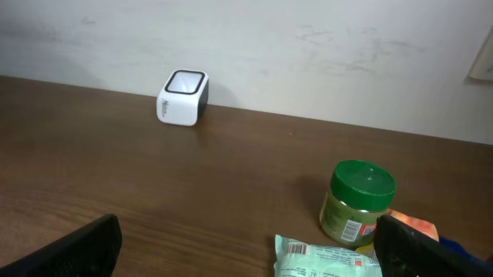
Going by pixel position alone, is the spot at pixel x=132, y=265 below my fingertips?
Yes.
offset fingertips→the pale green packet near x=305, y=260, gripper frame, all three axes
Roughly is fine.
0.06 m to the right, 0.13 m down and 0.09 m forward, relative to the hand.
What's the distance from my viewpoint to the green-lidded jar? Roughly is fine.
The depth is 0.25 m.
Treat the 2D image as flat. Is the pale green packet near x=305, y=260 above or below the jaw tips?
In the 2D image, the pale green packet near x=305, y=260 is below the jaw tips.
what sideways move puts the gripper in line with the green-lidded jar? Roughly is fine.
That's 0.12 m to the right.
